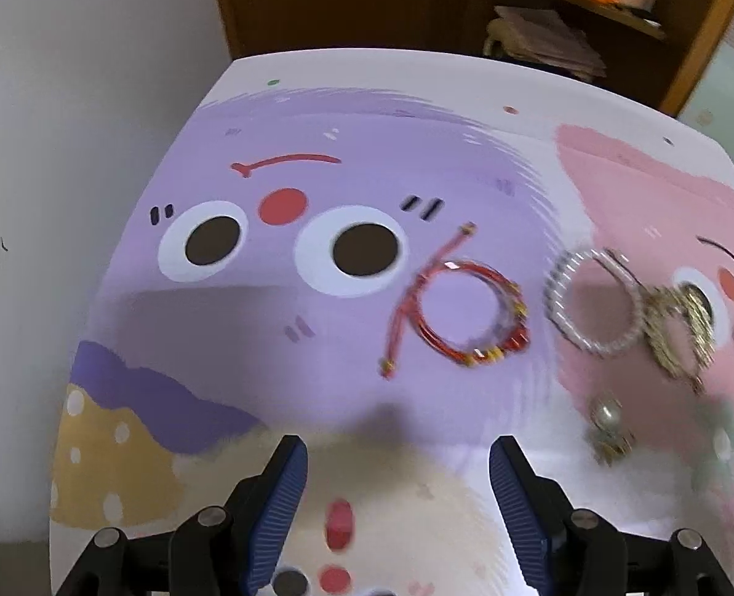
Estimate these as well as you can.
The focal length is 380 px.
In this image, the depth of the spot at 441,63 is roughly 0.347 m.
In this image, the depth of the spot at 128,107 is roughly 0.729 m.
In this image, the depth of the spot at 464,404 is roughly 0.178 m.
In this image, the depth of the spot at 281,275 is roughly 0.217 m.
In this image, the depth of the spot at 226,166 is roughly 0.269 m.
In this image, the depth of the spot at 512,127 is roughly 0.289 m.
The photo places the spot at 297,310 at a depth of 0.206 m.
